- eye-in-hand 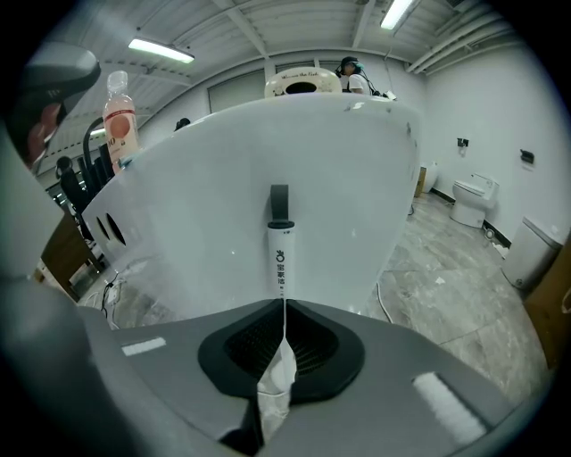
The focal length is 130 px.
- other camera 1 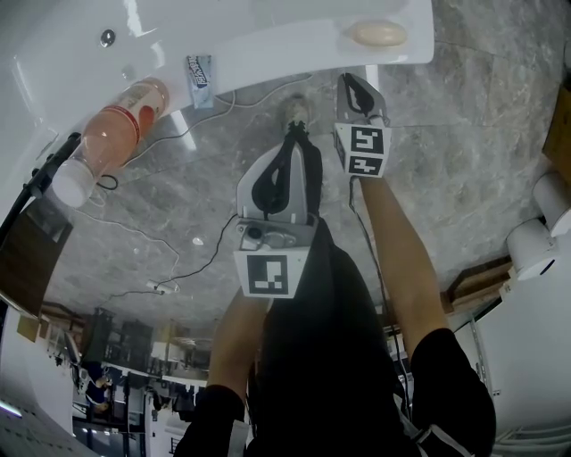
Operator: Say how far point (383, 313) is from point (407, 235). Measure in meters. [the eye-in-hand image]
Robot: Looks like 0.702 meters.
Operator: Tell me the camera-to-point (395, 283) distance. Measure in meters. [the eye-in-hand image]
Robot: Looks like 0.510 meters.
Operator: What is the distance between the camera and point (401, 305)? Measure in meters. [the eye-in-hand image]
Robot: Roughly 0.418 meters from the viewpoint.
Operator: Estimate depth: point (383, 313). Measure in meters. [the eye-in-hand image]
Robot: I'd estimate 0.420 meters.
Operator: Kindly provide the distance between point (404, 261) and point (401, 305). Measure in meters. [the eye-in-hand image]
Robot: Approximately 0.310 meters.
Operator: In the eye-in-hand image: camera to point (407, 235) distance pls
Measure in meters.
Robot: It's 0.796 meters away.
